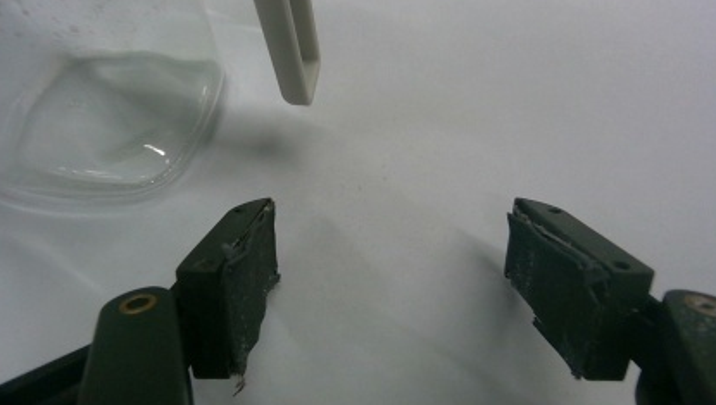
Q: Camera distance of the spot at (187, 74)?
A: 15cm from the camera.
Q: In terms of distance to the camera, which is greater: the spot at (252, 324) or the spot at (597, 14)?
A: I'd go with the spot at (597, 14).
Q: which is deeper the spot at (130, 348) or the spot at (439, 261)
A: Farther: the spot at (439, 261)
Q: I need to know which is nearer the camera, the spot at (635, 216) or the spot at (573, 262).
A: The spot at (573, 262), it seems.
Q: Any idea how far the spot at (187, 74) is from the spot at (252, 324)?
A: I get 12cm.
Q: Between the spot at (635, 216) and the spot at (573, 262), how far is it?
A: I'd say 7cm.
